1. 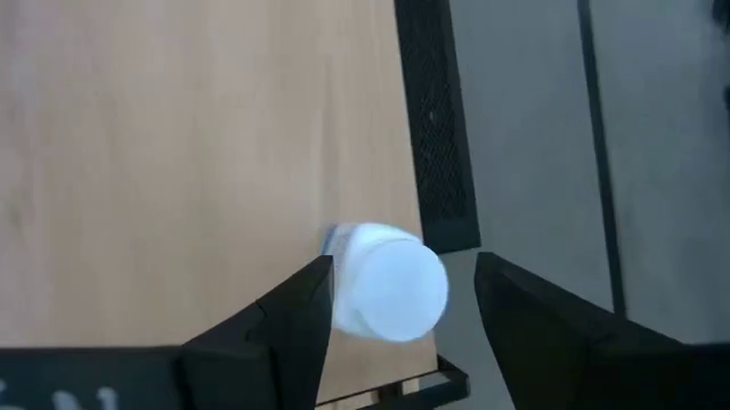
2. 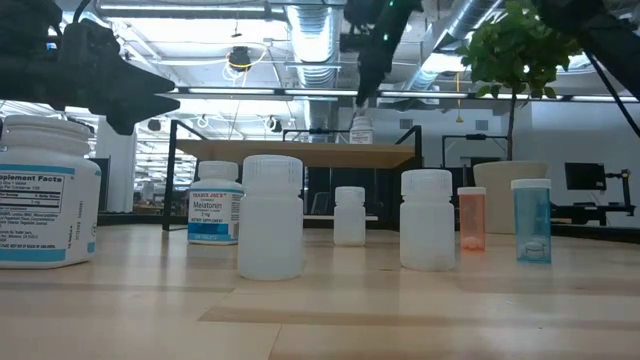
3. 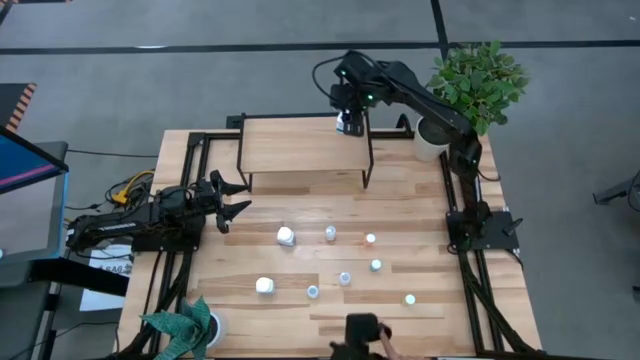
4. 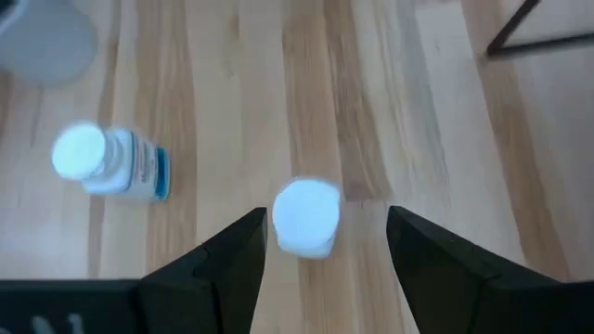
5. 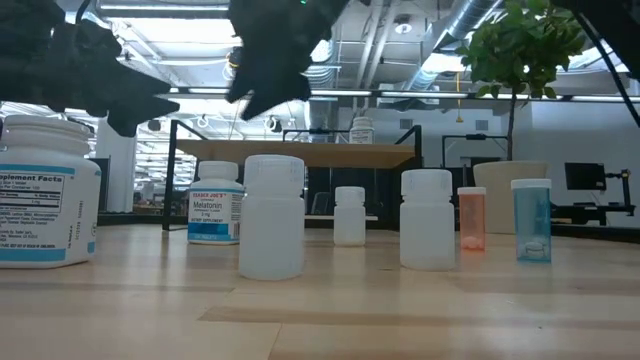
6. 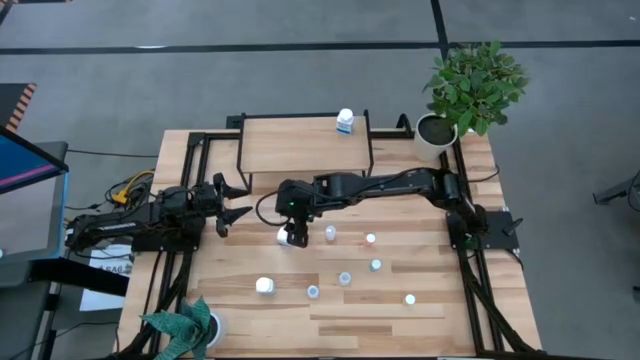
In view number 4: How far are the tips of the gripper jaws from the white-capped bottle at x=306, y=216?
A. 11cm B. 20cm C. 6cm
C.
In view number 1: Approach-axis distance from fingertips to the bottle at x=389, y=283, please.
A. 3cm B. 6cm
A.
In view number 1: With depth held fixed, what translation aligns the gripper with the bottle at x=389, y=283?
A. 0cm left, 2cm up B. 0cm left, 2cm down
B.
